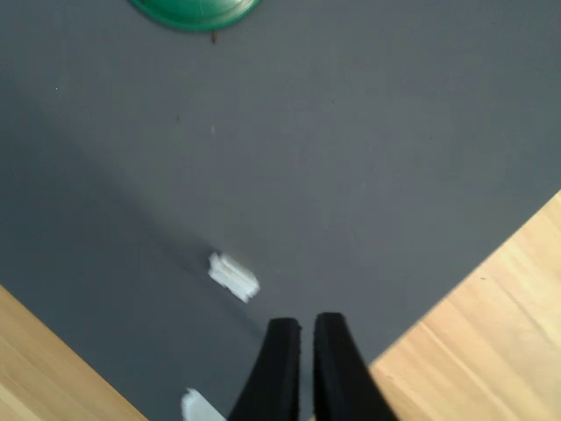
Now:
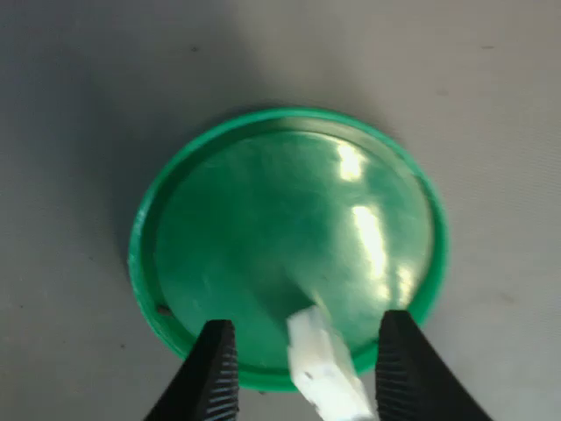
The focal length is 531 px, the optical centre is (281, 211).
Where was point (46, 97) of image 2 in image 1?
out of view
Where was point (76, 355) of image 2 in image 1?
[76, 45]
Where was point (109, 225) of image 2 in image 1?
out of view
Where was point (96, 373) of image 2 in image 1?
[89, 52]
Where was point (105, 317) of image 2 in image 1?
[85, 17]
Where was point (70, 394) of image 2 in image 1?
[78, 70]
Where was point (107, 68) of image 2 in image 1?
out of view
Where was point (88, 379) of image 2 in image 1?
[86, 57]
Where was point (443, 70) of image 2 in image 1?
out of view
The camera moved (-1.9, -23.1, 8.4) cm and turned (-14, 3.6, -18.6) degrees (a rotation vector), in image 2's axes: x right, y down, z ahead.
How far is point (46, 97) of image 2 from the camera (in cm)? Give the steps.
Same point in image 1: out of view, so can't triangulate
Depth ≈ 13.7 cm
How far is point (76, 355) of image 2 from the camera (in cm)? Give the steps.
Same point in image 1: (76, 45)
Lens distortion: small
With the camera's turn undone = (76, 45) rotated by (14, -3.6, 18.6) degrees = (104, -193)
Parallax in y = -193 - 355 = -548 px
Pixels from centre = -193 - 211 = -404 px
Depth = (focal length × move down - pixels from centre × move ahead) / parallax = (531 × (-23.1) - (-404) × 8.4) / (-548) = (-12266.1 - (-3393.6)) / (-548) = -8872.5 / (-548) = 16.2 cm
